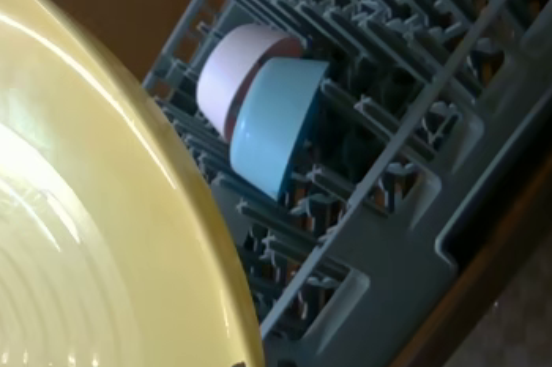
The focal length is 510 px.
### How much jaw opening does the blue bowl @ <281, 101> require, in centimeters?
5.4 centimeters.

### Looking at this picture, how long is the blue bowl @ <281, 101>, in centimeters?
9.9 centimeters.

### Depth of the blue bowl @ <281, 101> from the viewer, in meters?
0.369 meters.

